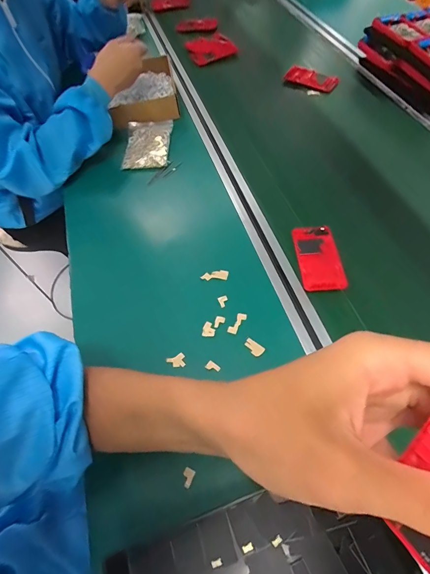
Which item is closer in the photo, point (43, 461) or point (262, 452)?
point (262, 452)

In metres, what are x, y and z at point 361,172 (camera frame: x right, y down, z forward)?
(0.376, -0.293, 0.811)

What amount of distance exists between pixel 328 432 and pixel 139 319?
2.510 feet

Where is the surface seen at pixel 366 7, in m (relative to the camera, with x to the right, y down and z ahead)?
(0.598, -1.105, 1.250)

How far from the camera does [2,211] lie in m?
0.777

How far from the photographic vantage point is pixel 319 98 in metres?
0.748

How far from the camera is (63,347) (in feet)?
1.009

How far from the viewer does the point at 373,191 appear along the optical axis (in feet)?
2.733

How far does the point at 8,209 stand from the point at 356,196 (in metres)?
0.894

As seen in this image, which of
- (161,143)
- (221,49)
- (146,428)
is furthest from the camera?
(221,49)

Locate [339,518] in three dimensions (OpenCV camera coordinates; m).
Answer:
(0.121, 0.224, 0.307)

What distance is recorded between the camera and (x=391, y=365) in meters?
0.140

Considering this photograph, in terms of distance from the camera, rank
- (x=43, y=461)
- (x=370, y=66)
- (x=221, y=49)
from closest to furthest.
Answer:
1. (x=43, y=461)
2. (x=370, y=66)
3. (x=221, y=49)

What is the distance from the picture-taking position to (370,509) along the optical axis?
0.409ft

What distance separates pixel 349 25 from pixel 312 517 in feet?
5.451

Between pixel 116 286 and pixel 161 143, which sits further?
pixel 116 286

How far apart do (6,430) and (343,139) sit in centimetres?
84.7

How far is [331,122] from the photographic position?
2.463ft

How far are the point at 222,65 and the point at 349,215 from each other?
1.955ft

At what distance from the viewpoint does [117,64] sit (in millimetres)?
684

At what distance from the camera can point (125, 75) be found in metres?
0.741

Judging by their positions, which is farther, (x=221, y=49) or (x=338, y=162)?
(x=221, y=49)

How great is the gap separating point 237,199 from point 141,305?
0.414 meters
